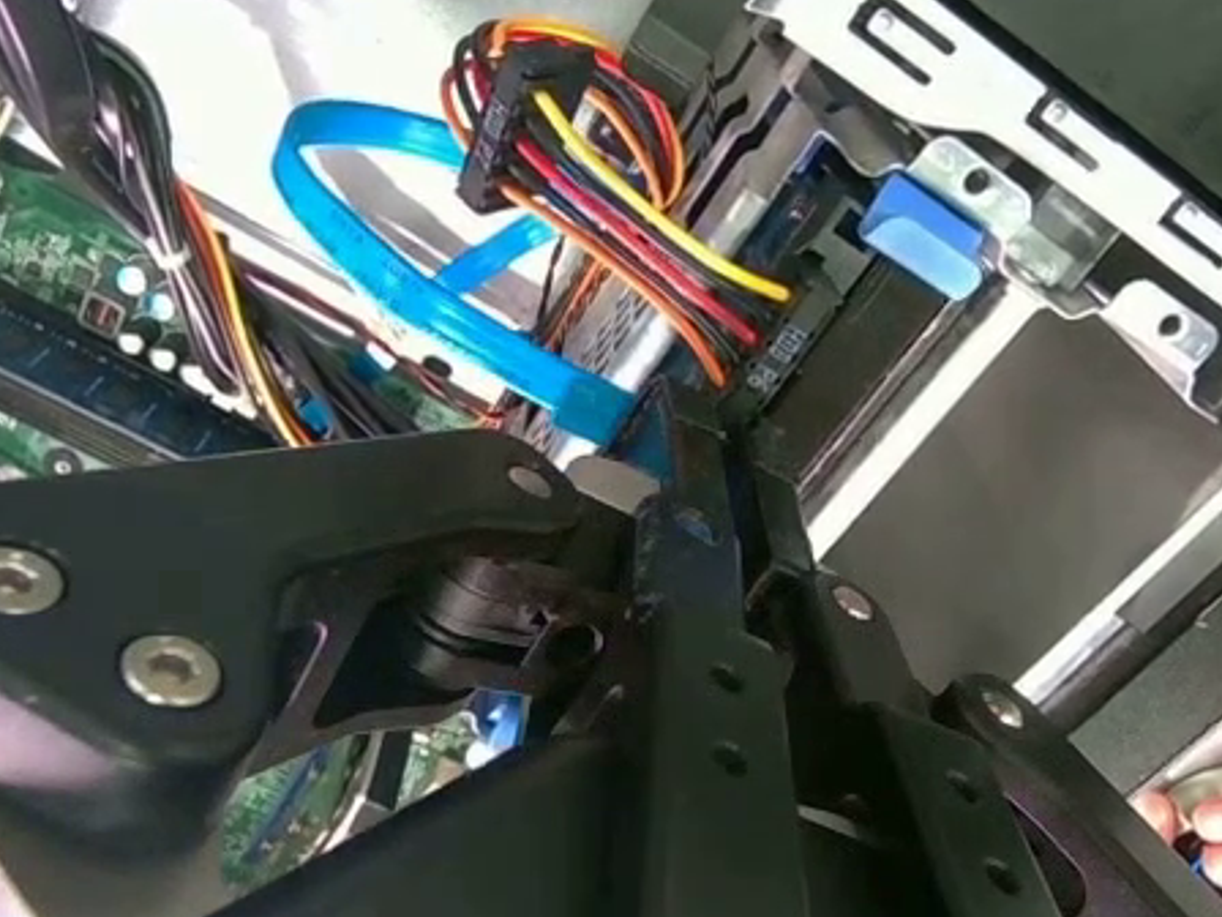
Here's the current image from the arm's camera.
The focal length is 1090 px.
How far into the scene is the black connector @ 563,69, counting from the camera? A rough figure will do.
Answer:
About 6 in.
